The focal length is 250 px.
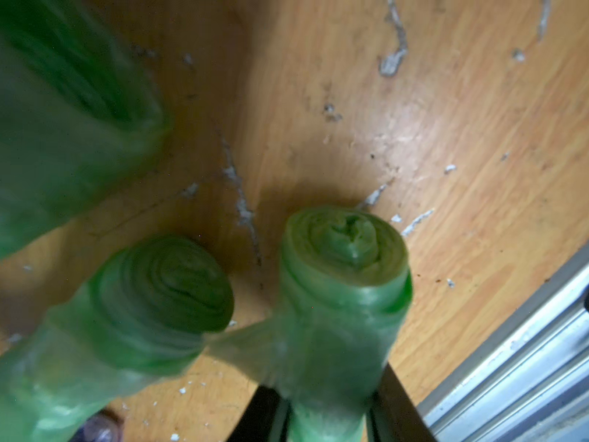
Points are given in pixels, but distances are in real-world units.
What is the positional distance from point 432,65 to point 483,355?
123 millimetres

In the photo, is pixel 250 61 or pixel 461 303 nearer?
pixel 250 61

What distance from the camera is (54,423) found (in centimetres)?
8.4

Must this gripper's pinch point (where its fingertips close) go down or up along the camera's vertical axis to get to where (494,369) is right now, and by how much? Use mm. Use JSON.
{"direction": "down", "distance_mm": 19}

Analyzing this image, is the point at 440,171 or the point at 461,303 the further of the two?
the point at 461,303

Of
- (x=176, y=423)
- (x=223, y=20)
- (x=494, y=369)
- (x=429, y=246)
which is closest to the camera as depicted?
(x=223, y=20)

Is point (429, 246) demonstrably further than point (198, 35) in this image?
Yes

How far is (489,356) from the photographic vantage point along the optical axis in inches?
4.30

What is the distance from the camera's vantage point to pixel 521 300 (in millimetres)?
95

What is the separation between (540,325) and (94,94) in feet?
0.577

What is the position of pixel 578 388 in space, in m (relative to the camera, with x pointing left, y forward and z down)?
(-0.149, 0.114, 0.082)

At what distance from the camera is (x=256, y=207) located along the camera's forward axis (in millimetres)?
83

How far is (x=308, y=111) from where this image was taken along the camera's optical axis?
6.9 centimetres

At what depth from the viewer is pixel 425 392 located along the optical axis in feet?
0.417

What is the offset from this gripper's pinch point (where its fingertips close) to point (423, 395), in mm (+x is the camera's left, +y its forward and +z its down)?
(-59, 34, 39)

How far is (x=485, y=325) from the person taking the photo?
0.102m

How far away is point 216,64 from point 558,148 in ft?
0.335

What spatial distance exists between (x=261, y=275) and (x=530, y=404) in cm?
16.4

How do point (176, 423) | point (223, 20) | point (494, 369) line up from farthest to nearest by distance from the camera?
point (176, 423) > point (494, 369) > point (223, 20)

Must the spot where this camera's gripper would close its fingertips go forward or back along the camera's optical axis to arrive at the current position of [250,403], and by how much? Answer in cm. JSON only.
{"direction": "back", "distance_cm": 2.5}

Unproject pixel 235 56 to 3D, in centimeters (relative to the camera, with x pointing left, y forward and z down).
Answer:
(1.5, 6.5, -3.9)

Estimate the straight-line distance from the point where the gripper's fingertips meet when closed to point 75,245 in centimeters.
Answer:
9.7

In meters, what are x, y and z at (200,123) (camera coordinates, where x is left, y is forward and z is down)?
(0.026, 0.073, -0.026)

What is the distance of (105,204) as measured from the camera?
88 mm

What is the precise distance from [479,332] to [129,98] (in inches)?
5.99

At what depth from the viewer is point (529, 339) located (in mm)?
102

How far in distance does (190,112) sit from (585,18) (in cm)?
10.4
